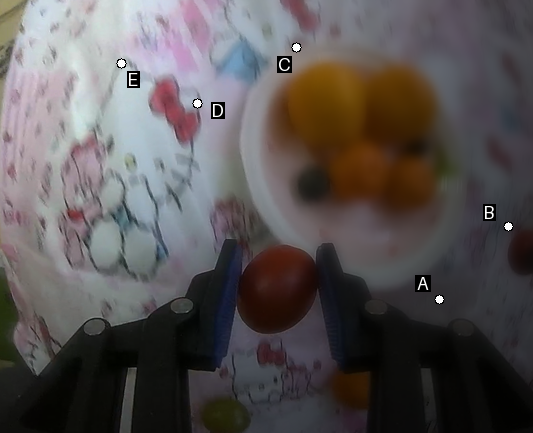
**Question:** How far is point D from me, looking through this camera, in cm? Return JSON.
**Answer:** {"result_cm": 18.9}

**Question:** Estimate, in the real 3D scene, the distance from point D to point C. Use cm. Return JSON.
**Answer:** {"result_cm": 10.1}

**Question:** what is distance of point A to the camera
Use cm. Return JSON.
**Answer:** {"result_cm": 22.3}

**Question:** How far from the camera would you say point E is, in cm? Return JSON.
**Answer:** {"result_cm": 16.3}

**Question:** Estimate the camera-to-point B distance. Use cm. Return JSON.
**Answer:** {"result_cm": 25.1}

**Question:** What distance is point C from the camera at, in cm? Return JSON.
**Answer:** {"result_cm": 21.7}

